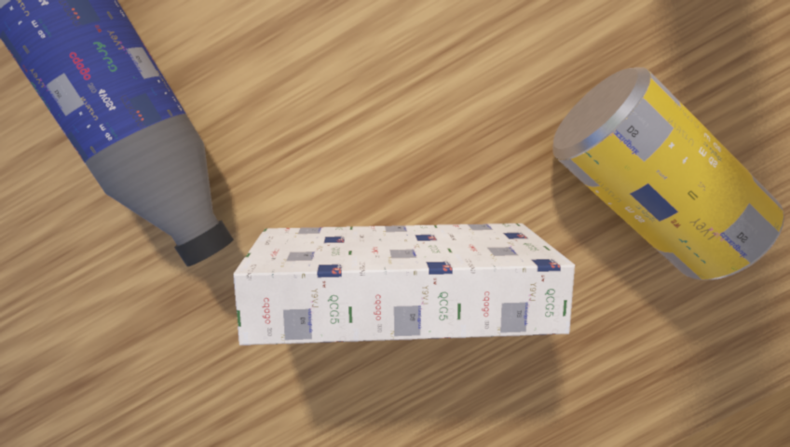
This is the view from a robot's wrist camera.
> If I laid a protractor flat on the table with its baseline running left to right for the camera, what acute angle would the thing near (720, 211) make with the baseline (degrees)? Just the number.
40
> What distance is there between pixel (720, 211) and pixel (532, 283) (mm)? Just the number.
114
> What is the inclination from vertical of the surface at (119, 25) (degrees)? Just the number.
18
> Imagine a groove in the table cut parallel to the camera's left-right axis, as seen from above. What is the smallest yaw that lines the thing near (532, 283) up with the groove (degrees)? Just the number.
0
